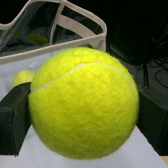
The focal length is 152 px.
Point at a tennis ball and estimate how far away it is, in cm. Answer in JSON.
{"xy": [84, 103], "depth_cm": 7.1}
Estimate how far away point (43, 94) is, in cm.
7.8
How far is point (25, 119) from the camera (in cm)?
8.3
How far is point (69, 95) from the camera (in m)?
0.072
